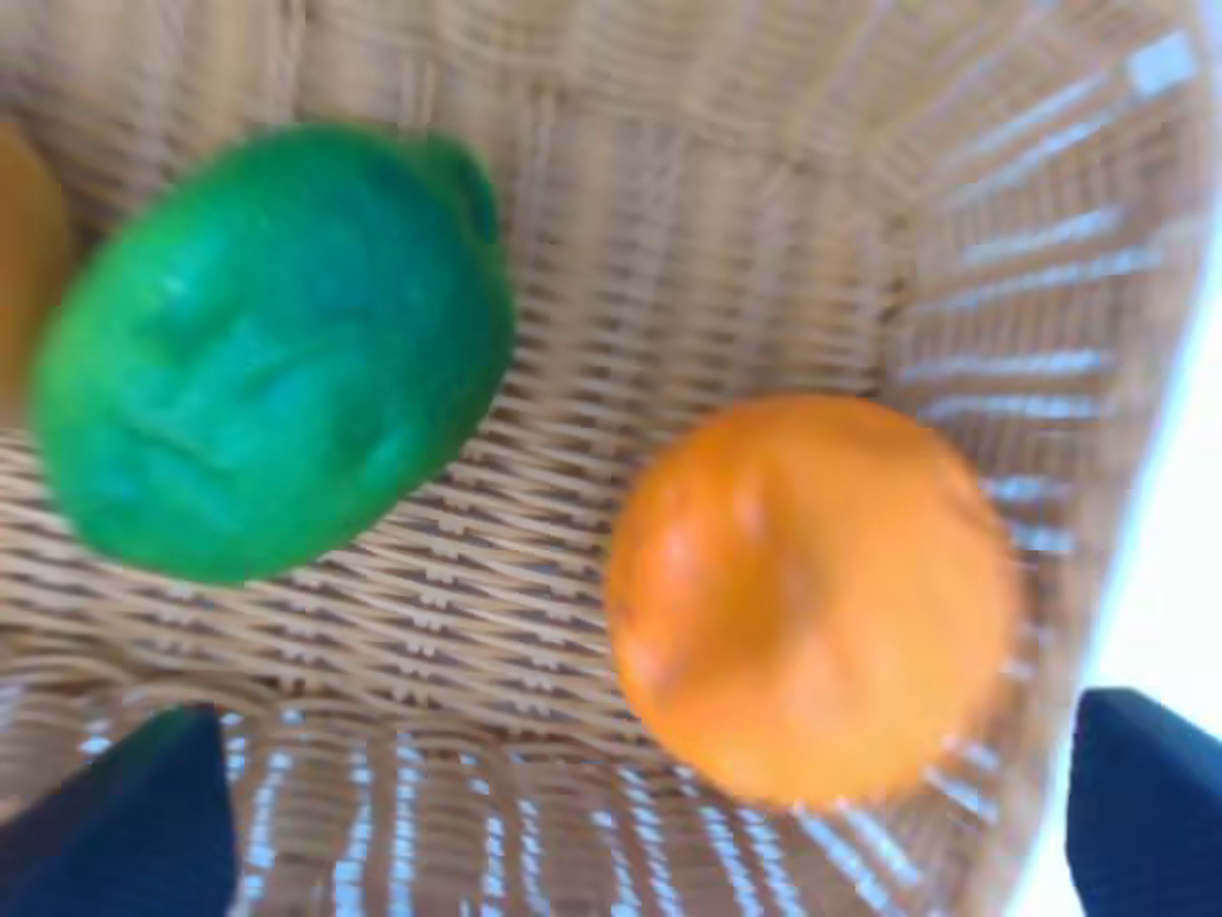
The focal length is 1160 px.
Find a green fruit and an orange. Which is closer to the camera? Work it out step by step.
Green fruit: at (281, 348), depth ≈ 17.3 cm
Orange: at (812, 574), depth ≈ 19.8 cm
Compare the depths: 17.3 < 19.8
Answer: green fruit
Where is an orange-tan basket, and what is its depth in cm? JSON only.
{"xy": [936, 209], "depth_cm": 25.0}
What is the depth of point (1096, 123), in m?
0.215
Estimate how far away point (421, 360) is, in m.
0.183
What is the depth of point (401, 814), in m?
0.232
